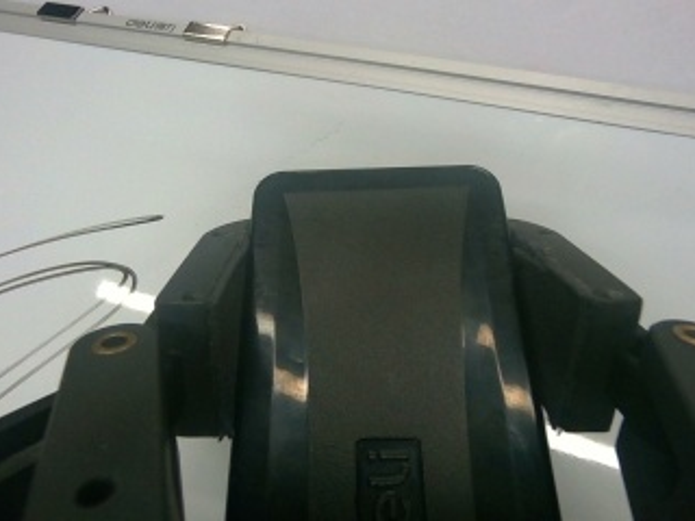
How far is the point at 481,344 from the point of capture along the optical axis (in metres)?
0.078

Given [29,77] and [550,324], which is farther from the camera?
[29,77]

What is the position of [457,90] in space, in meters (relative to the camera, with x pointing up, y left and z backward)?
(0.059, -0.038, -0.163)

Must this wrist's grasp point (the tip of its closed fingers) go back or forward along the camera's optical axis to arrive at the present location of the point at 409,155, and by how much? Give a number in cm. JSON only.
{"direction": "forward", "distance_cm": 4.1}

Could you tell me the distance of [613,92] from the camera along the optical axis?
6.21 inches

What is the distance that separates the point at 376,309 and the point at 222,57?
0.456 feet

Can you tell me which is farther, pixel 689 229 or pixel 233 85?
pixel 233 85

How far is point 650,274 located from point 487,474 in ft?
0.306

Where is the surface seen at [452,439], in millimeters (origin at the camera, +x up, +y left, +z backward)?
(-27, -16, -71)

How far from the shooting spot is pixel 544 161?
0.149 m

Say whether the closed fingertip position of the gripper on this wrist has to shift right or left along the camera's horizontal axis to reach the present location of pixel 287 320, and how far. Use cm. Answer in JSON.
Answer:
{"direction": "left", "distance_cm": 1.8}

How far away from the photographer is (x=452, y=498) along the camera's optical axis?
0.067 metres

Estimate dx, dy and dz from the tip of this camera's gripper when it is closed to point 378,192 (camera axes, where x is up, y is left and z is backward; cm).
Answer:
(2.0, 0.1, 1.9)

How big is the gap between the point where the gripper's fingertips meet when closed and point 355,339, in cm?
3.5

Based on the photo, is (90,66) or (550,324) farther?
(90,66)

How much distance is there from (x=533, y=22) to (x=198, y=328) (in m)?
0.190

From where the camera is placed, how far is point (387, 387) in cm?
7.5

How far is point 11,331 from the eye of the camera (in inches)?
5.28

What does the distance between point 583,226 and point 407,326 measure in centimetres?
8.6

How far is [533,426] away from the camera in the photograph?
0.073 m

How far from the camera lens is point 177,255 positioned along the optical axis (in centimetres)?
14.2

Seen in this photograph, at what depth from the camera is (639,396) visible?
68 millimetres

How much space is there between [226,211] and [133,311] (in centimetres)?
4.0

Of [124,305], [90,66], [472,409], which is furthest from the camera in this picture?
[90,66]

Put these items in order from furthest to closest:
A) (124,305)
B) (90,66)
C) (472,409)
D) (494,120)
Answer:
(90,66), (494,120), (124,305), (472,409)

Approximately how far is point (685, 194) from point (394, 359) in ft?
0.392

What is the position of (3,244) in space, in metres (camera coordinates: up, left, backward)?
(0.005, 0.110, -0.148)
